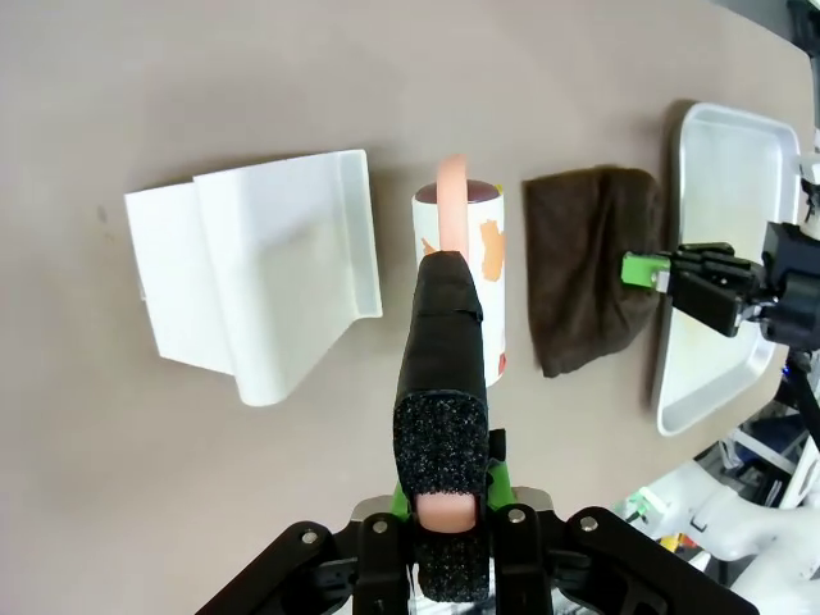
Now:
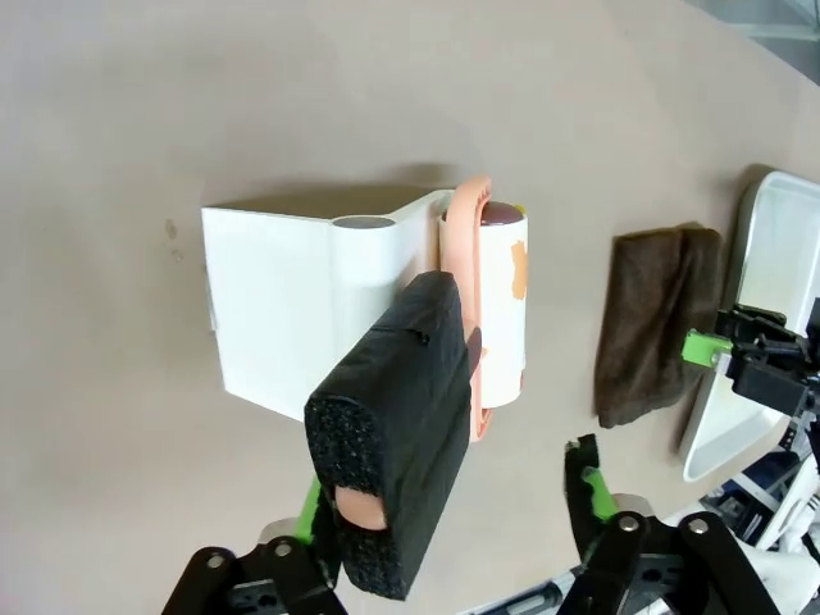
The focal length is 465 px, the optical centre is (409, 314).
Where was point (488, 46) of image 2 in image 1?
[359, 23]
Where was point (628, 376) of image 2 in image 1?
[564, 321]
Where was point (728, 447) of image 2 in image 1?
[707, 400]
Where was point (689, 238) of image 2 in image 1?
[609, 177]
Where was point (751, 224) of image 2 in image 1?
[681, 160]
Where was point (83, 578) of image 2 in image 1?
[64, 559]
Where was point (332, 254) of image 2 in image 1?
[198, 202]
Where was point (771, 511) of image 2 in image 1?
[789, 475]
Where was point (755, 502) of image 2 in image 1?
[773, 468]
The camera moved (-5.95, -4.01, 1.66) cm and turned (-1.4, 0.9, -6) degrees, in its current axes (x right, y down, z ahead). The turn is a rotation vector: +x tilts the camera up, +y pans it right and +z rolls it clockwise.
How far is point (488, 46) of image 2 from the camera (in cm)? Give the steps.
Match in image 1: (359, 23)
Lens distortion: too large to triangulate
Estimated depth ≈ 22.8 cm
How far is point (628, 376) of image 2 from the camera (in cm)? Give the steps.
Match in image 1: (564, 321)
Lens distortion: too large to triangulate
Estimated depth ≈ 35.0 cm
